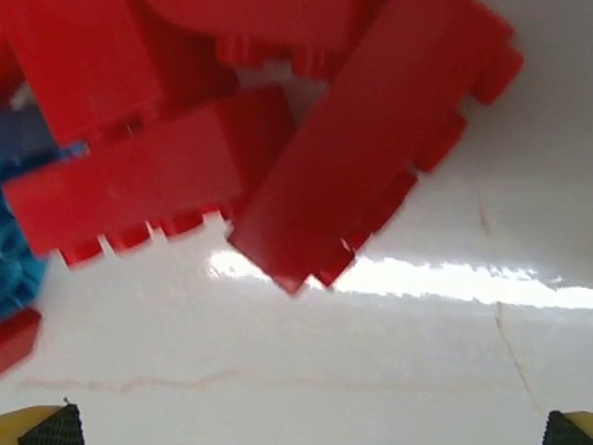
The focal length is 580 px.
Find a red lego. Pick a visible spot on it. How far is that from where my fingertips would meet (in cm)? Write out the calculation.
Where the fingertips would meet: pixel (313, 437), depth ≈ 9.4 cm
Red lego: pixel (385, 121), depth ≈ 9.8 cm
Forward = object depth − fingertip depth = 9.8 − 9.4 = 0.4 cm
Right of the fingertips ≈ 1.2 cm
Down from the fingertips ≈ -5.2 cm
Straight-line distance = √(forward² + right² + down²) = √(0.4² + 1.2² + (-5.2)²) = 5.4 cm
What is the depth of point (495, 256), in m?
0.131
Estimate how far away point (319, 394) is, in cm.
16.2
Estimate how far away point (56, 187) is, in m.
0.129
